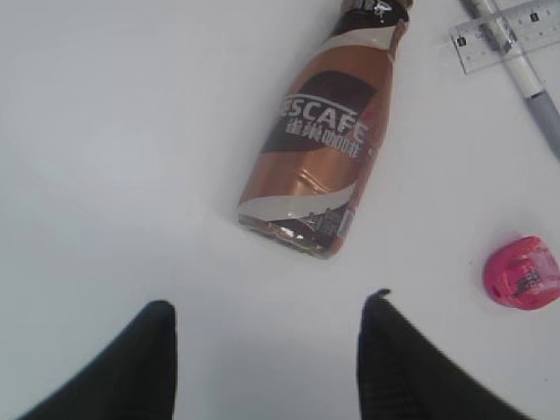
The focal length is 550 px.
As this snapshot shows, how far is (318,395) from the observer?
0.319 metres

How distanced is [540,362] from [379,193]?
0.140 m

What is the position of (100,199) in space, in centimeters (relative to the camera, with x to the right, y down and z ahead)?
(-9.8, -0.6, 30.1)

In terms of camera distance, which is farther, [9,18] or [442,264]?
[442,264]

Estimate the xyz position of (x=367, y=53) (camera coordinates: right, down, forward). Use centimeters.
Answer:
(4.4, -7.9, 28.0)

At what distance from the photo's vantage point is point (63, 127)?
0.981 ft

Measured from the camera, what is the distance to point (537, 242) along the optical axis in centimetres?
33.1

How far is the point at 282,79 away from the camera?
0.322 metres

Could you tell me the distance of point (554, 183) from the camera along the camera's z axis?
13.77 inches

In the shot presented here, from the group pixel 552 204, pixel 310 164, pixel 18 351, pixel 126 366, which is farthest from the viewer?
pixel 552 204

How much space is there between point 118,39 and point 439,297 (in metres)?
0.237

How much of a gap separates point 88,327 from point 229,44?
175 mm

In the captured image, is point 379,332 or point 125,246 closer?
point 379,332

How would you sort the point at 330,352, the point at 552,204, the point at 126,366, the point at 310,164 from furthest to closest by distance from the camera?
the point at 552,204
the point at 330,352
the point at 310,164
the point at 126,366

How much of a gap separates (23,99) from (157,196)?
89 millimetres

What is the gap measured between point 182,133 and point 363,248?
0.406 feet

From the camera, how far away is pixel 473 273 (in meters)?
0.338

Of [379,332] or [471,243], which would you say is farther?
[471,243]

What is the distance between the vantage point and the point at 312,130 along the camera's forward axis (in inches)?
10.50

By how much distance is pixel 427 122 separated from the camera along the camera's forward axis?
1.104 ft

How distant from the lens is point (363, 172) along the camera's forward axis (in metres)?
0.281

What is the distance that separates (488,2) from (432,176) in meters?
0.109

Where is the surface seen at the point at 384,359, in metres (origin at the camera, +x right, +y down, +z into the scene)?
(0.018, 0.027, 0.101)
